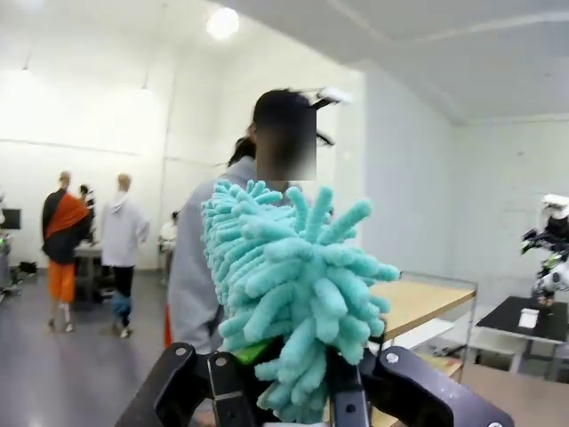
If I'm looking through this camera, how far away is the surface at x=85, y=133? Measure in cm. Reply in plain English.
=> The distance from the camera to the surface at x=85, y=133 is 556 centimeters.
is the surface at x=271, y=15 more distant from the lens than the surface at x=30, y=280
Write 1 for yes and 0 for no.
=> 0
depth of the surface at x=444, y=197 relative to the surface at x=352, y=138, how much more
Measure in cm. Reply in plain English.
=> The range offset of the surface at x=444, y=197 beyond the surface at x=352, y=138 is 69 centimeters.
